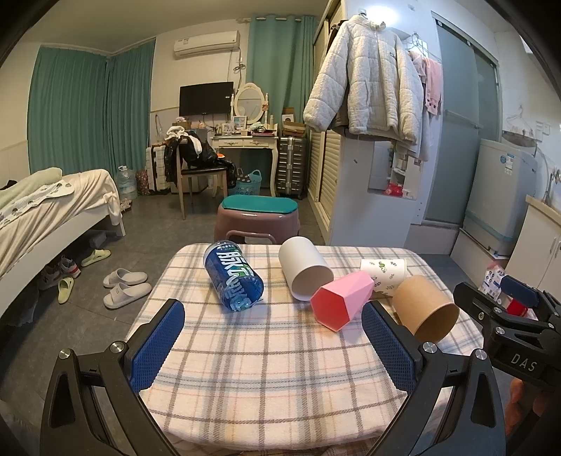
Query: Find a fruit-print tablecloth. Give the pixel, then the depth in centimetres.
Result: No fruit-print tablecloth visible
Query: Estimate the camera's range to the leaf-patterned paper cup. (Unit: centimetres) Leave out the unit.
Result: 32
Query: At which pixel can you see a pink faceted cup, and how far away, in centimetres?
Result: x=342, y=300, 26 cm
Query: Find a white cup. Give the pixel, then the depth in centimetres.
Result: x=305, y=267, 31 cm
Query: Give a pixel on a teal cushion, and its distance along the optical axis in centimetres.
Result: x=261, y=204, 87 cm
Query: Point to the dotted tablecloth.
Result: Can't see any dotted tablecloth
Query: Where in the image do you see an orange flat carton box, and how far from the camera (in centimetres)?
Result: Not visible
